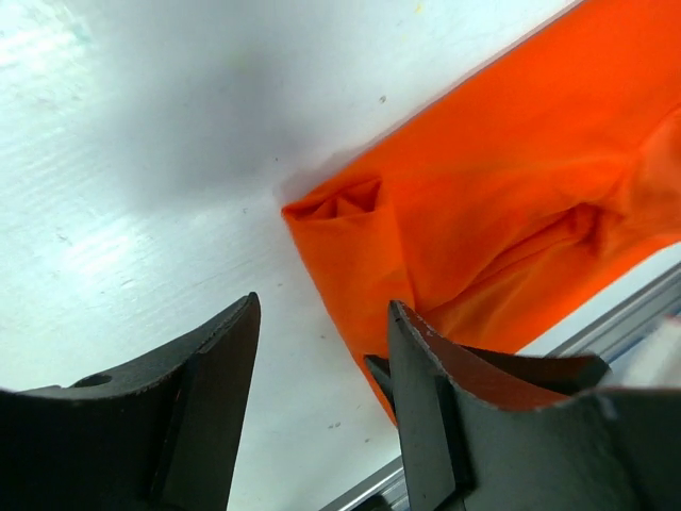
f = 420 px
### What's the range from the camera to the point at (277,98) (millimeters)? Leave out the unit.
188

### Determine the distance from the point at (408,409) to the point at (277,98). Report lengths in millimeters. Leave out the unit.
145

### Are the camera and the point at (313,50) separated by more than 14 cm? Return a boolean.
true

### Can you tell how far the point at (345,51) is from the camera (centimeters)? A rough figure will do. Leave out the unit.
19

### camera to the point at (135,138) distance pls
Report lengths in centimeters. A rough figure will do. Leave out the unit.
17

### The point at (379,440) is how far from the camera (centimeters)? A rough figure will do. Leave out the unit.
33

